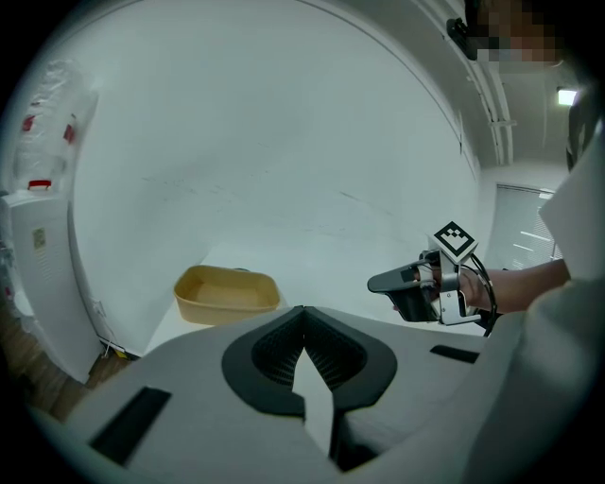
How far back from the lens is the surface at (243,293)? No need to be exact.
28 cm
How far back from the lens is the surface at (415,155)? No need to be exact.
63 cm
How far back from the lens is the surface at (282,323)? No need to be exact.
8 cm
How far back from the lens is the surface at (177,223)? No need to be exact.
36 cm
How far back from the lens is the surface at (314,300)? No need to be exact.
34 cm
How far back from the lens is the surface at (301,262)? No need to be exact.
53 cm
